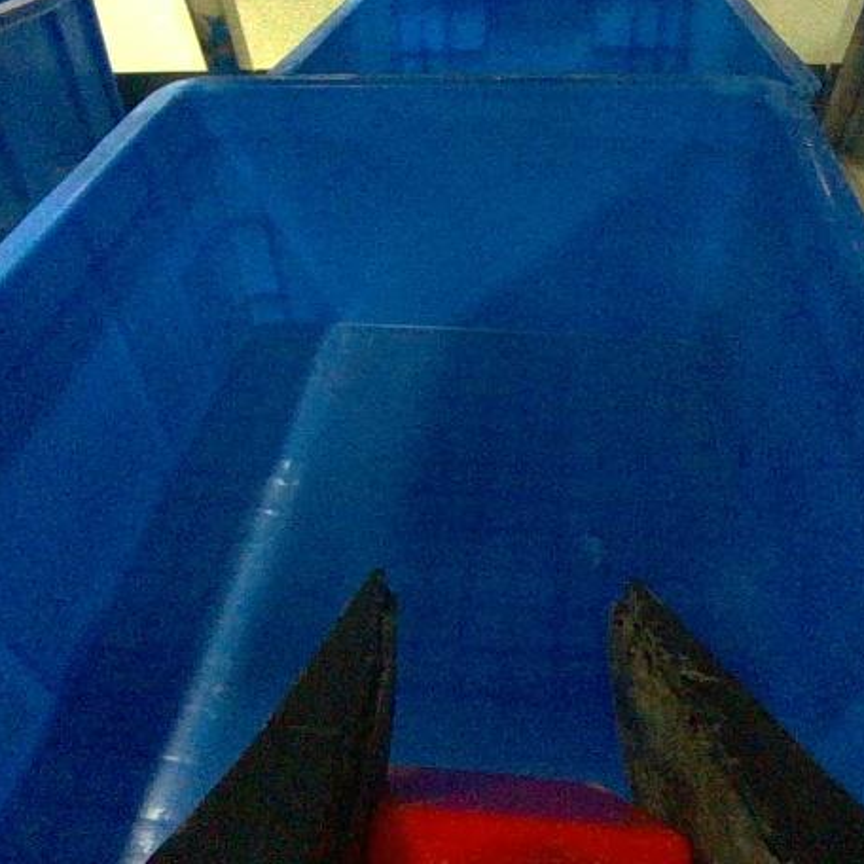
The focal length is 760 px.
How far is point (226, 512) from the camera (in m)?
0.407
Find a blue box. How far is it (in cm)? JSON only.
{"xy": [296, 347], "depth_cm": 49.9}
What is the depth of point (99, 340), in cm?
34.2
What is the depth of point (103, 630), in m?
0.355
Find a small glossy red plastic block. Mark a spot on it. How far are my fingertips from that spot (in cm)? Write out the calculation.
Where the fingertips would meet: at (499, 598), depth ≈ 10.1 cm
Small glossy red plastic block: at (440, 815), depth ≈ 7.2 cm
Forward = object depth − fingertip depth = 7.2 − 10.1 = -2.9 cm
Right of the fingertips ≈ -0.8 cm
Down from the fingertips ≈ 1.4 cm
Straight-line distance = √(forward² + right² + down²) = √((-2.9)² + (-0.8)² + 1.4²) = 3.3 cm
